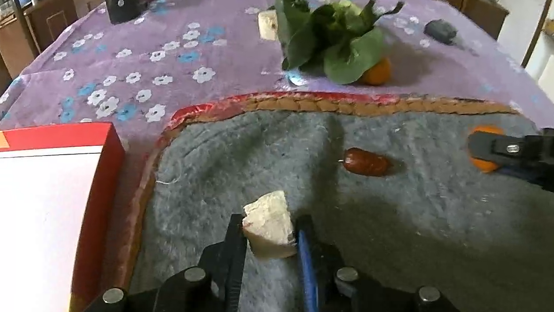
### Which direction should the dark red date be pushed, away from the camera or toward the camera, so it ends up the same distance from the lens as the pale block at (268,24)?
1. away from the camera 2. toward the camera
1

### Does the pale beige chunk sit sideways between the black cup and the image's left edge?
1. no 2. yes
1

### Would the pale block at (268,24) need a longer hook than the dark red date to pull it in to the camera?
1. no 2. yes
2

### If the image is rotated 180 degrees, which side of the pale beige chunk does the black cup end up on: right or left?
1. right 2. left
1

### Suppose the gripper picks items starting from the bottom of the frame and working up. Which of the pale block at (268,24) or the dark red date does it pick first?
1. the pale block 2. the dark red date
2

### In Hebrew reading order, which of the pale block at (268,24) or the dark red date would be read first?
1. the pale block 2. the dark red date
2

